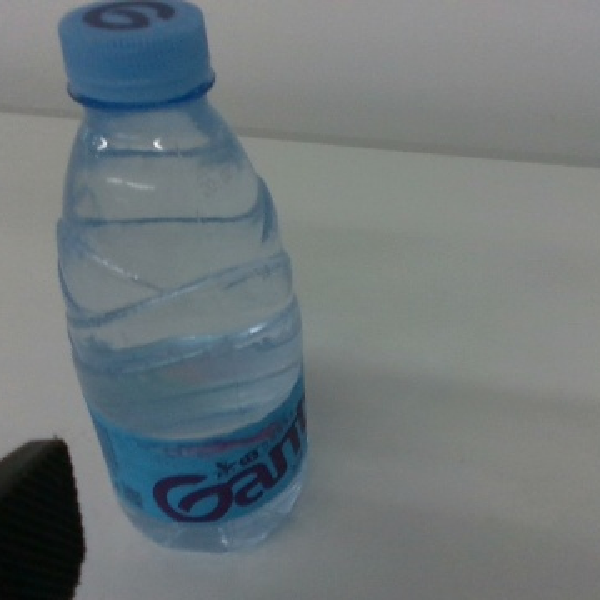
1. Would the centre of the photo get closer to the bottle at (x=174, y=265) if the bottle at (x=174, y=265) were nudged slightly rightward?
yes
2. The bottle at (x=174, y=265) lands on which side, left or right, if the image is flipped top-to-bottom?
left
